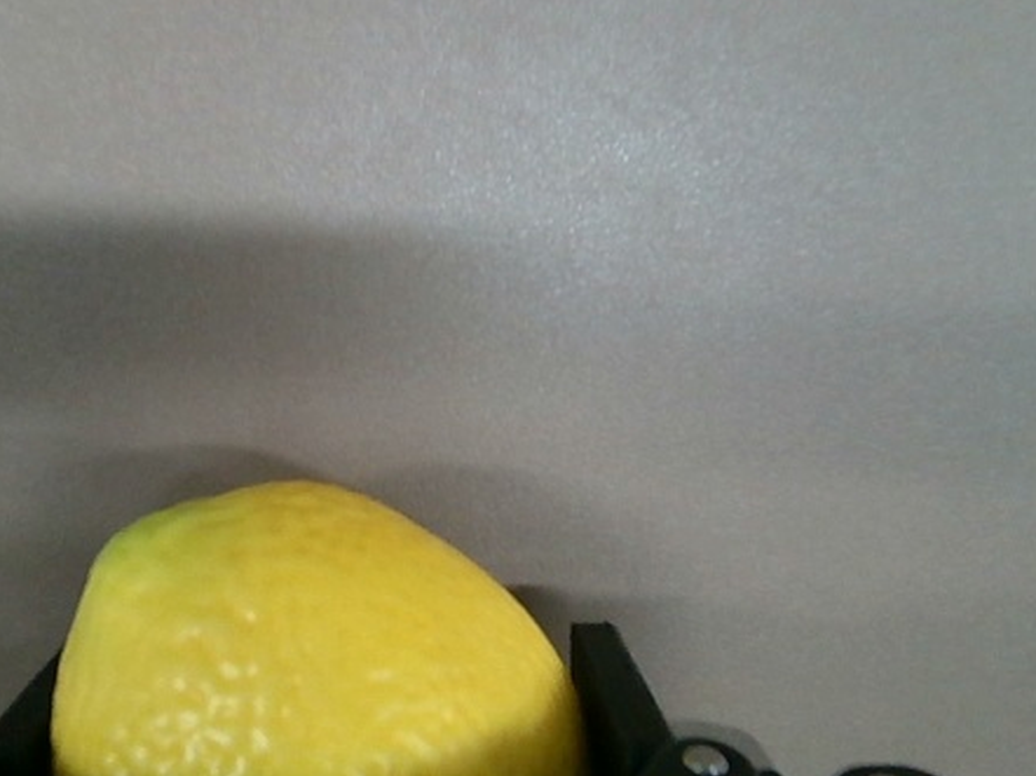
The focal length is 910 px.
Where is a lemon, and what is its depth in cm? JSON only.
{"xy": [301, 690], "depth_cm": 10.8}
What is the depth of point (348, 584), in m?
0.118
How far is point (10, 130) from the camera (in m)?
0.150
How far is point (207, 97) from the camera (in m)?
0.151
